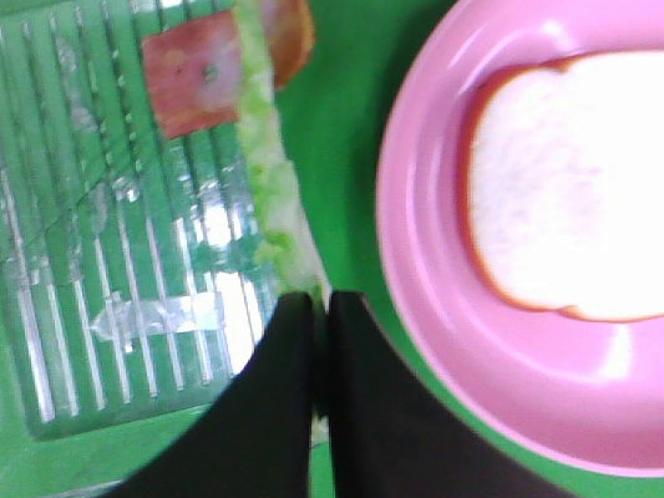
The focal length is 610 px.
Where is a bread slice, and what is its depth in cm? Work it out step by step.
Pixel: (588, 216)
Opposite edges: (589, 55), (589, 318)
Apparent size = 318 - 55 = 263 px
Physical size ≈ 9.9 cm
Depth = focal length · physical size / apparent size = 610 · 9.9 / 263 = 23.0 cm
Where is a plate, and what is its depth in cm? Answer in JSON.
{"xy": [616, 399], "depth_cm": 25.1}
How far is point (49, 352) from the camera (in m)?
0.255
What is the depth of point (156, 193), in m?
0.255
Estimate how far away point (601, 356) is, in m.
0.254
